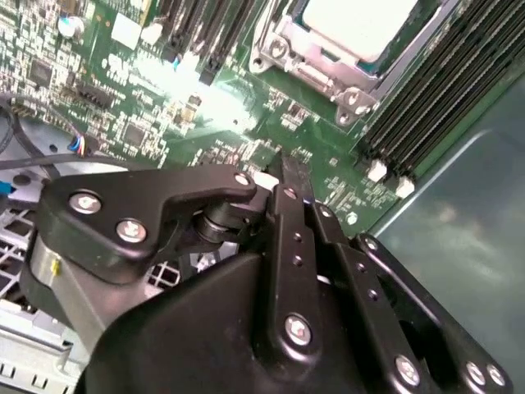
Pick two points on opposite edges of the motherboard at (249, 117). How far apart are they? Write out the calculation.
Real span: about 25.7 cm
Edge pixels: (36, 117), (477, 117)
Apparent span = 477 - 36 = 441 px
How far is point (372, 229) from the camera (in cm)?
21.5
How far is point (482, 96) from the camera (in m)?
0.170
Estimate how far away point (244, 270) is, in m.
0.085
